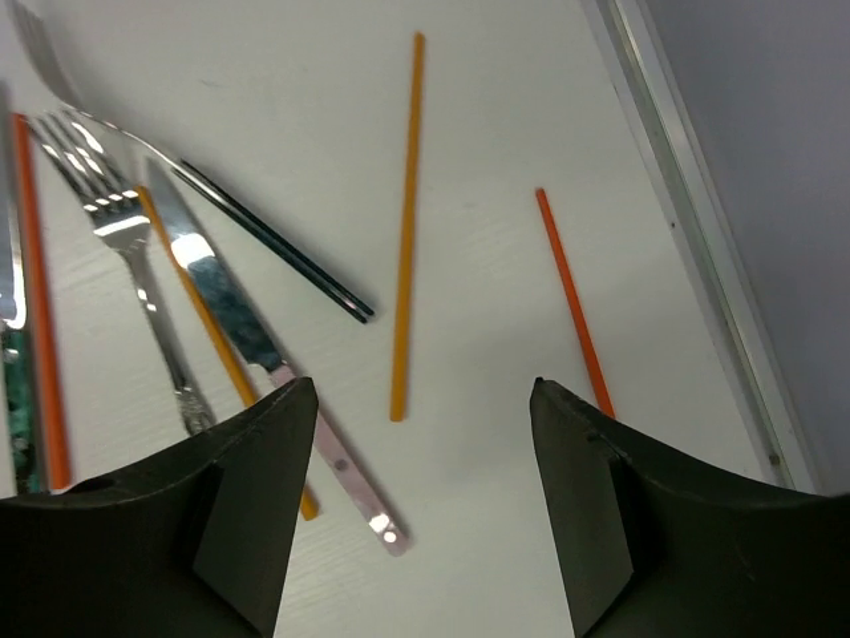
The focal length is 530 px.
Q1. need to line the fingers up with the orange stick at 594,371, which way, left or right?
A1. right

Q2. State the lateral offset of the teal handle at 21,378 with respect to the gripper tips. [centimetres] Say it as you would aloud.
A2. twenty centimetres left

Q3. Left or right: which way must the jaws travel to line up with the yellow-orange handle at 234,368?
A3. left

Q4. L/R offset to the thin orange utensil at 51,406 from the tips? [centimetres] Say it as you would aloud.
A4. nineteen centimetres left

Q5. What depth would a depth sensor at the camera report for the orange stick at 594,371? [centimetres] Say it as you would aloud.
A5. twenty-six centimetres

